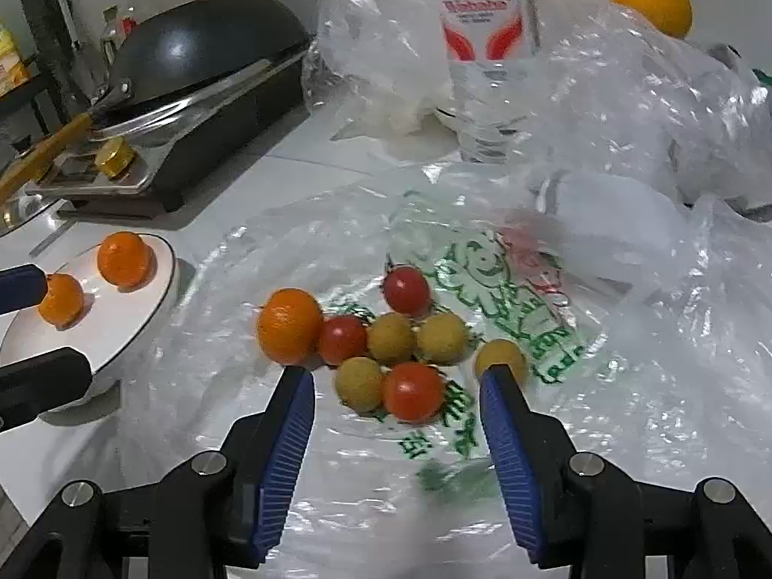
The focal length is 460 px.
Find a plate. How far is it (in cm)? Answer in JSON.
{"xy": [113, 320], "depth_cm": 30.2}
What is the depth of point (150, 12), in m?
0.661
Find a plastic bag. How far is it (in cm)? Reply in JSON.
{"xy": [396, 577], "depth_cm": 14.8}
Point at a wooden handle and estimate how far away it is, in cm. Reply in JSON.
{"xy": [38, 158], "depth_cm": 41.2}
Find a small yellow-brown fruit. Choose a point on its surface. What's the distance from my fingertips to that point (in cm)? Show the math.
Where the fingertips would meet: at (400, 381), depth ≈ 12.9 cm
Small yellow-brown fruit: at (359, 378), depth ≈ 20.9 cm
Forward = object depth - fingertip depth = 20.9 - 12.9 = 8.0 cm
Right of the fingertips ≈ -1.9 cm
Down from the fingertips ≈ 2.1 cm
Distance = √(forward² + right² + down²) = √(8.0² + (-1.9)² + 2.1²) = 8.5 cm
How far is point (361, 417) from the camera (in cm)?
21.5
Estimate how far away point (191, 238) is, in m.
0.386
